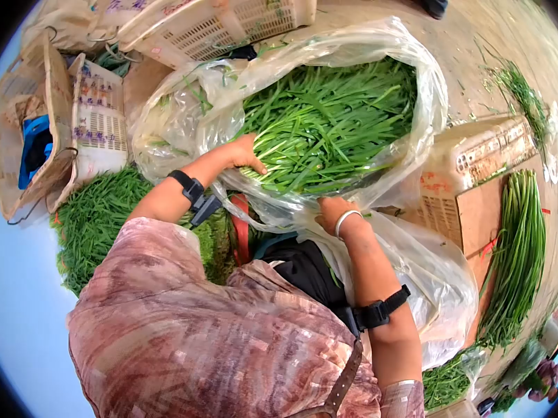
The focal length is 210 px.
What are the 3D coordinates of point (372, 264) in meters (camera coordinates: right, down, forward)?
(0.138, 0.082, 0.290)

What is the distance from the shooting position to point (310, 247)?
0.405m

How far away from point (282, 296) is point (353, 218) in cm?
19.0

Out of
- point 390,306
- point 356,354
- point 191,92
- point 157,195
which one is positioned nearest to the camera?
point 356,354

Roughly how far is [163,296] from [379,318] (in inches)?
10.36

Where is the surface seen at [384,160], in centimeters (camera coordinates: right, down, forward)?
(25.1, -11.7, 46.1)

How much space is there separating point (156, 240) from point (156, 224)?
41 millimetres

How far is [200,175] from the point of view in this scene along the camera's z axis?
348 mm

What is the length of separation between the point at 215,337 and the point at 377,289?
232 mm

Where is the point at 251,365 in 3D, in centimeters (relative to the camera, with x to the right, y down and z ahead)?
(-2.2, 11.7, 12.7)

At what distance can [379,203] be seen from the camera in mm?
441

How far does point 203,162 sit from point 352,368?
1.236 feet

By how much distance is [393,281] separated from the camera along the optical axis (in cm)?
27.5

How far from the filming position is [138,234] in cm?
20.1

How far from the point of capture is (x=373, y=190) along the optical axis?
43.3 cm

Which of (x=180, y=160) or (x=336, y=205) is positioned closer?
(x=336, y=205)

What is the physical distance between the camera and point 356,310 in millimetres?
287

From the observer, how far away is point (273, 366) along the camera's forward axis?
136 millimetres

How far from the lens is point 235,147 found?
40.7cm

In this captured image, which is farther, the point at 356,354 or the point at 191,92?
the point at 191,92

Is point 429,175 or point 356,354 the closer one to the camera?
point 356,354

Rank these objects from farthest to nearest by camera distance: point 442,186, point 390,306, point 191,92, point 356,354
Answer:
point 191,92 > point 442,186 > point 390,306 > point 356,354

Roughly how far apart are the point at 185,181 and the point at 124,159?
724 millimetres
